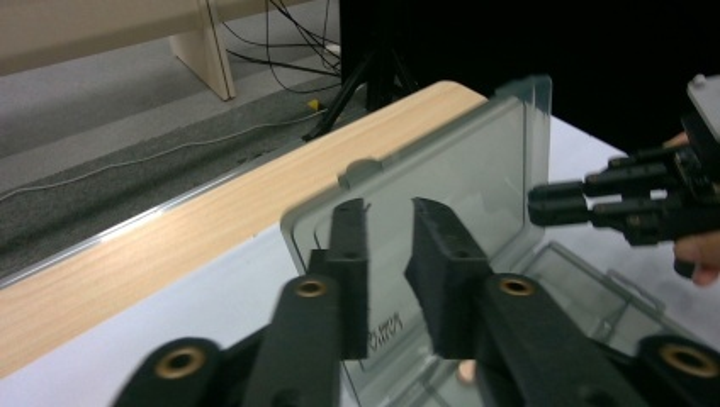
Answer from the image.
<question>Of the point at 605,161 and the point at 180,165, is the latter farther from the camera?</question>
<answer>yes</answer>
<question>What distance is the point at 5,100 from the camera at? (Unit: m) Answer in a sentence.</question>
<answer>From the lens, the point at 5,100 is about 1.6 m away.</answer>
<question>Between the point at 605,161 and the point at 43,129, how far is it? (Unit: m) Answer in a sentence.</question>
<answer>Measured point to point, the point at 43,129 and the point at 605,161 are 1.9 m apart.</answer>
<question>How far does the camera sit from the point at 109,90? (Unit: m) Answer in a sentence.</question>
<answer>From the lens, the point at 109,90 is about 1.6 m away.</answer>
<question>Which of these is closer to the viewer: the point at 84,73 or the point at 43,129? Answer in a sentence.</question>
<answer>Between the point at 43,129 and the point at 84,73, the nearer to the camera turns out to be the point at 43,129.</answer>
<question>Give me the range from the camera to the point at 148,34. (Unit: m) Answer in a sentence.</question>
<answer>As far as I can tell, the point at 148,34 is 1.2 m from the camera.</answer>
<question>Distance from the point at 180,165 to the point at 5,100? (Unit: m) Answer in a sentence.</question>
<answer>The straight-line distance between the point at 5,100 and the point at 180,165 is 1.0 m.</answer>
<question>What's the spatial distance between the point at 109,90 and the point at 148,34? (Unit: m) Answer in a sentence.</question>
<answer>The point at 148,34 lies at a distance from the point at 109,90 of about 0.6 m.</answer>
